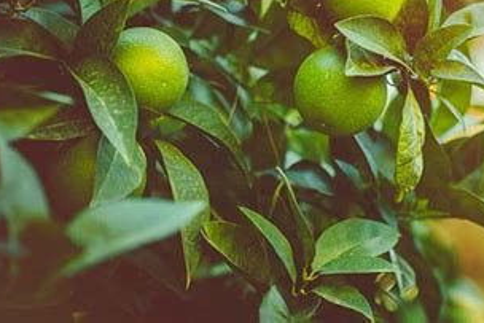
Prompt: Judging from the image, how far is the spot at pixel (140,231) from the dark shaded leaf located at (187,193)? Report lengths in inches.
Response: Looks like 5.9 inches.

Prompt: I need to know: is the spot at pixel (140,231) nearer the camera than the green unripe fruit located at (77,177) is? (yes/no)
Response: Yes.

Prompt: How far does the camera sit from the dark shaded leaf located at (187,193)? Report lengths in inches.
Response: Roughly 28.1 inches from the viewpoint.

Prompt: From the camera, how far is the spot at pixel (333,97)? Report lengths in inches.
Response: About 28.7 inches.

